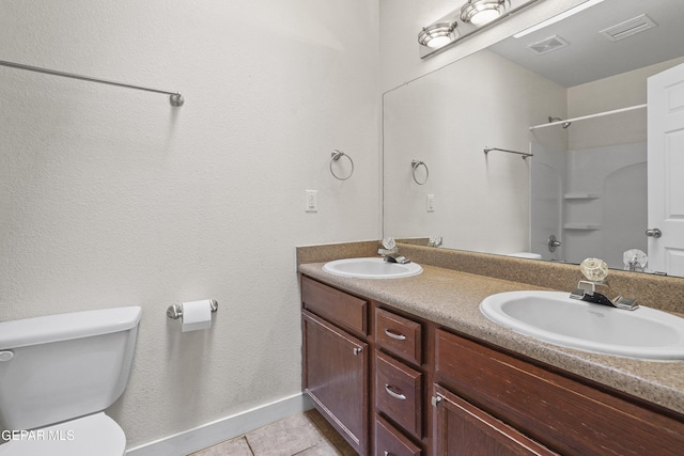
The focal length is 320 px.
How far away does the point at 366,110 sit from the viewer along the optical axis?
1.97 m

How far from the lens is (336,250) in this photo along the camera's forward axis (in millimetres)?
1835

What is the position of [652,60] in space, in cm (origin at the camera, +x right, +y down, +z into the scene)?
(95, -51, 96)

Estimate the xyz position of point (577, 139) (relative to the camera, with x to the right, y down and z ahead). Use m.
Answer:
(0.84, -0.32, 1.13)

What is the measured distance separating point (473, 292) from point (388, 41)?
64.0 inches

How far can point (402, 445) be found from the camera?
1037 mm

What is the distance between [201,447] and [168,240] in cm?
98

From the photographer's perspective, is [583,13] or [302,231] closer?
[583,13]

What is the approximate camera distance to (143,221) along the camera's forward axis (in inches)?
52.4

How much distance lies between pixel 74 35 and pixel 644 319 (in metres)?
2.07

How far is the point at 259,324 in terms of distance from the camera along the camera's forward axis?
5.29 feet

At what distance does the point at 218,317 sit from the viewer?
1.50 meters

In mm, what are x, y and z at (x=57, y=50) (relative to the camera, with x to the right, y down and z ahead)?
(-1061, -661, 1175)

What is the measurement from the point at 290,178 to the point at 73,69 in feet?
3.11

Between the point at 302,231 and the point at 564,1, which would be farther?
the point at 302,231

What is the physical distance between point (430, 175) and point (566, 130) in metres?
0.69

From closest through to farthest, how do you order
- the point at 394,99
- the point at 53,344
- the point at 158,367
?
1. the point at 53,344
2. the point at 158,367
3. the point at 394,99

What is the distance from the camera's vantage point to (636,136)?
3.29 ft

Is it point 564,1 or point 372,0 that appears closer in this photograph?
point 564,1

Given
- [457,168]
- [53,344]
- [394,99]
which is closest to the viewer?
[53,344]

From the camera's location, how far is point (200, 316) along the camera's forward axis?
1355mm

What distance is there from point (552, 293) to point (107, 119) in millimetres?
1763

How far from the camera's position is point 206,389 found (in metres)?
1.49
